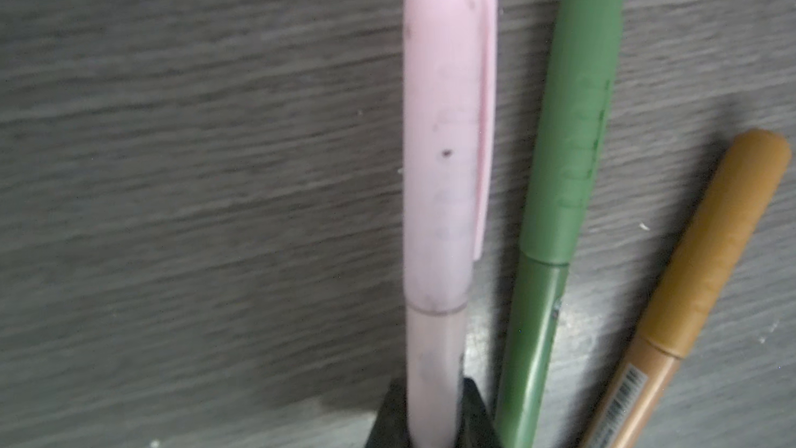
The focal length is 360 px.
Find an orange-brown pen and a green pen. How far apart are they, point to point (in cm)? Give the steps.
Orange-brown pen: pixel (739, 193), depth ~ 9.1 cm
Green pen: pixel (589, 24), depth ~ 7.4 cm
Offset across the image ~ 5.6 cm
Depth offset = 9.1 - 7.4 = 1.7 cm
Total distance = sqrt(offset across the image**2 + depth offset**2) = sqrt(5.6**2 + 1.7**2) = 5.9 cm
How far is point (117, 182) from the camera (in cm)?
7.5
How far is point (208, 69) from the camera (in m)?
0.07
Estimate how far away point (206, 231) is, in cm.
8.0
